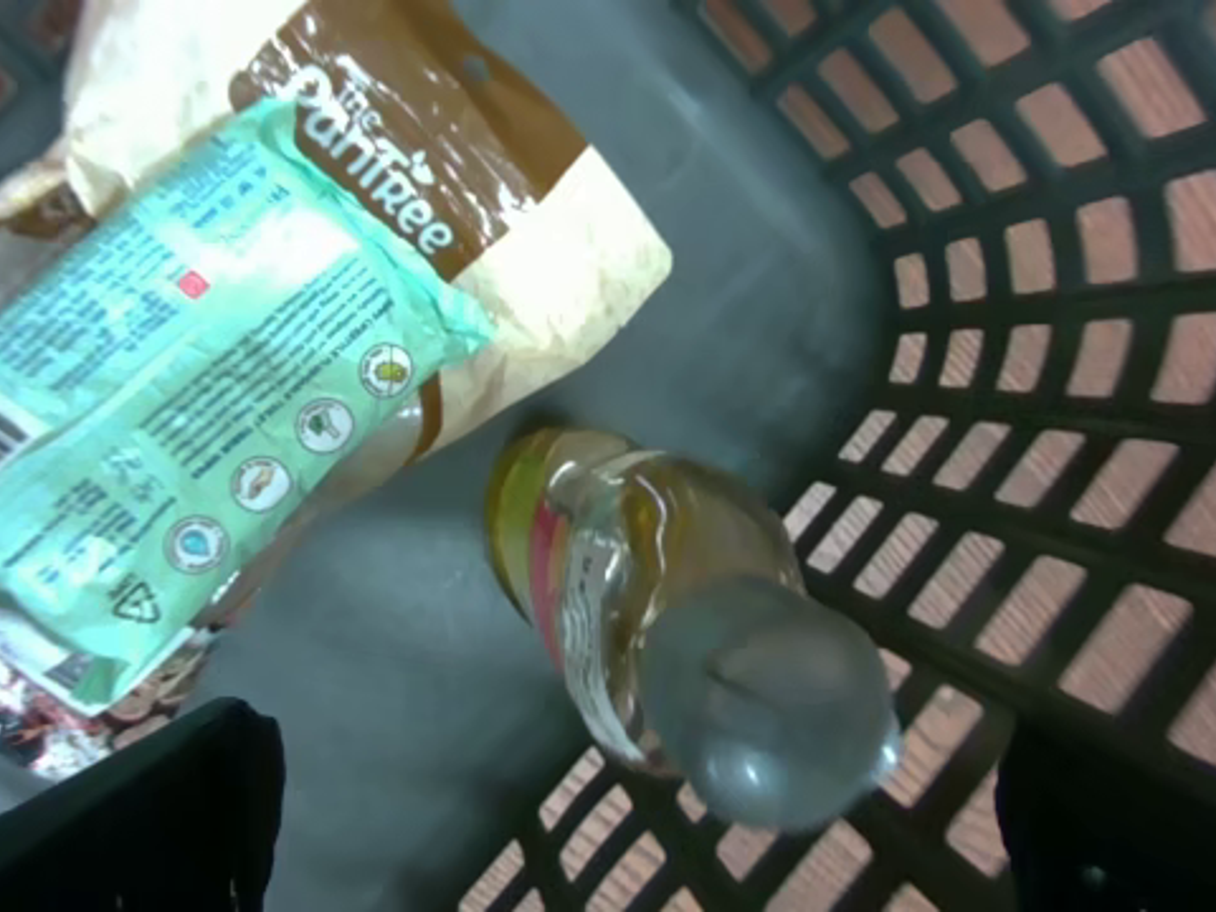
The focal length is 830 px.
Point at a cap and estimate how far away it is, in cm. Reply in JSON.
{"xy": [763, 687], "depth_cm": 10.2}
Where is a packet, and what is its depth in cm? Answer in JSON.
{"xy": [105, 444], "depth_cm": 17.7}
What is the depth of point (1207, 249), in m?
0.18
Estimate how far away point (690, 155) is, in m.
0.26
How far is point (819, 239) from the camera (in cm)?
27.4
